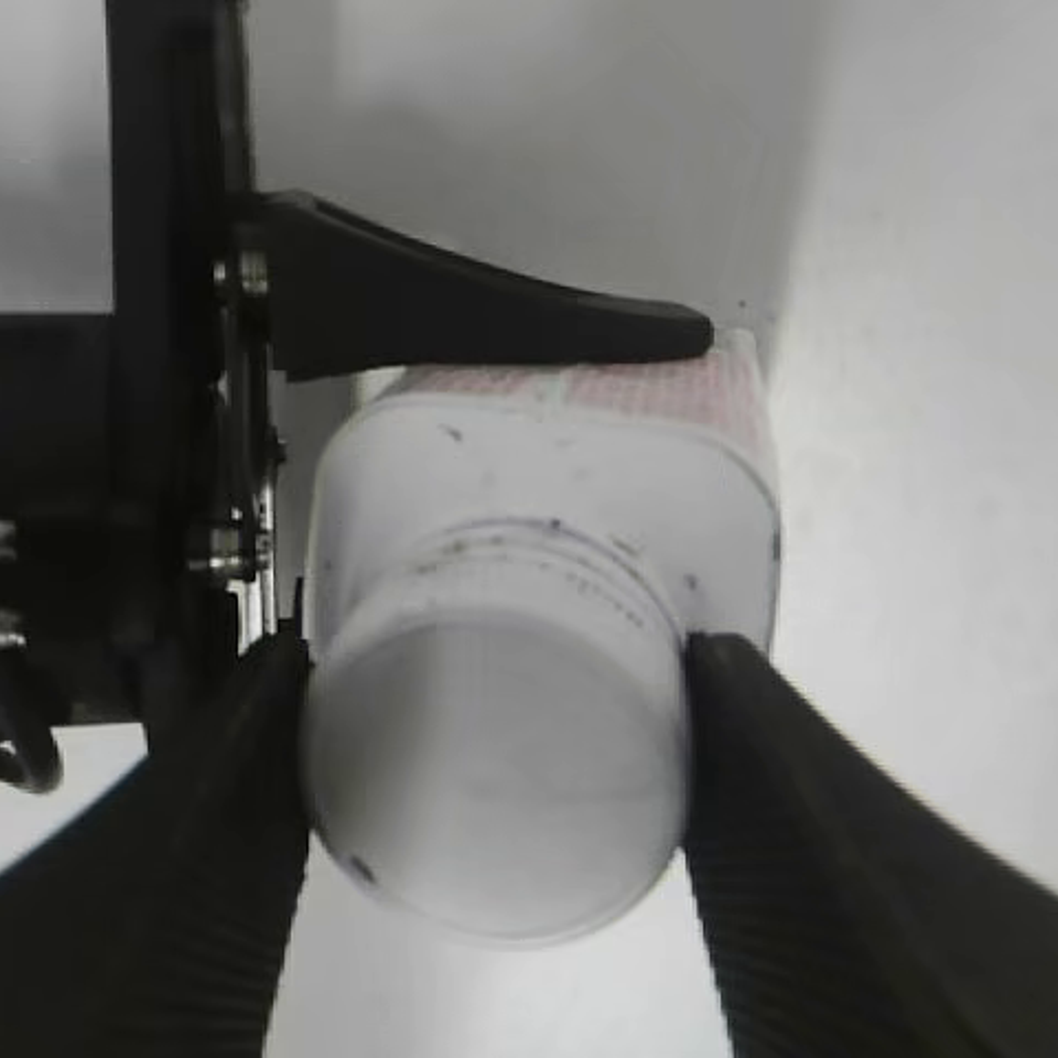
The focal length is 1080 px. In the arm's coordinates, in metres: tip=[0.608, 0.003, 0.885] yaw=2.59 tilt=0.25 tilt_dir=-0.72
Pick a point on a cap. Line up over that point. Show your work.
Cap: at (494, 772)
Spot straight below the gripper: (501, 715)
Error right in the image ≈ 0.004 m
Error up in the image ≈ 0.007 m (measured parallel to the ground, though from here the point appears below the landing spot)
Image right, in the arm's axes = (cos(yaw), sin(yaw)) = (cos(2.59), sin(2.59)) = (-0.852, 0.524)
Image up, in the arm's axes = (-sin(yaw), cos(yaw)) = (-0.524, -0.852)
Move = error right * image right + error up * image up = 0.004 * (-0.852, 0.524) + 0.007 * (-0.524, -0.852) = (-0.007, -0.004) m
New position = tip + move = (0.608, 0.003) + (-0.007, -0.004) = (0.601, -0.001) m
Length of the move = sqrt((-0.007)^2 + (-0.004)^2) = 0.008 m
Lined up already (within 0.02 m)? 0.008 < 0.02, so yes
